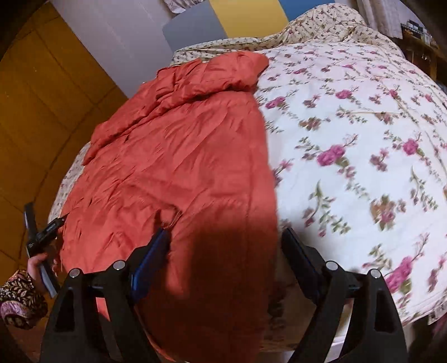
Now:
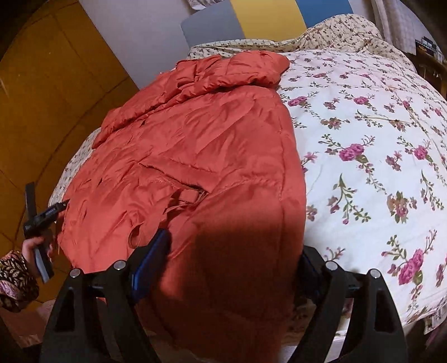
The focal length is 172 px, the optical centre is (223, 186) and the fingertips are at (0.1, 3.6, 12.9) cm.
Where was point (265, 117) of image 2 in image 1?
[237, 128]
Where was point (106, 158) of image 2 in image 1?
[95, 176]
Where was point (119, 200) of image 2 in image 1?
[107, 221]
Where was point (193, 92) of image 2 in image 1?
[171, 103]
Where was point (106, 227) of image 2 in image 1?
[97, 248]
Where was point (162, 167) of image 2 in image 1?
[144, 186]
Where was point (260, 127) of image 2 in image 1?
[231, 139]
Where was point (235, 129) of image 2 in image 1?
[206, 143]
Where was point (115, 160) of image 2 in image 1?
[103, 179]
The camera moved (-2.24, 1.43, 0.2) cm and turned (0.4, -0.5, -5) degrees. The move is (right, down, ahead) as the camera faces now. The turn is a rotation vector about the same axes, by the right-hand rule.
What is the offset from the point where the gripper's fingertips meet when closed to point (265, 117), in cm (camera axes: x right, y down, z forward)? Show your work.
Match in image 1: (237, 128)
Lens distortion: too large to triangulate
Estimated depth ≈ 15.8 cm
Right of the camera ≈ 4.2 cm
Down from the camera ≈ -6.9 cm
From the fingertips = (right, down, depth) - fingertips = (4.2, -6.9, 15.8) - (0.1, 3.6, 12.9) = (4.1, -10.5, 2.9) cm
Between the fingers? no
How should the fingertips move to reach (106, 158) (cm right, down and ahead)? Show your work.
Match in image 1: (95, 176)
Lens distortion: too large to triangulate
Estimated depth ≈ 25.5 cm
Right of the camera ≈ -21.2 cm
Down from the camera ≈ -5.2 cm
From the fingertips = (right, down, depth) - fingertips = (-21.2, -5.2, 25.5) - (0.1, 3.6, 12.9) = (-21.3, -8.8, 12.6) cm
Between the fingers? no
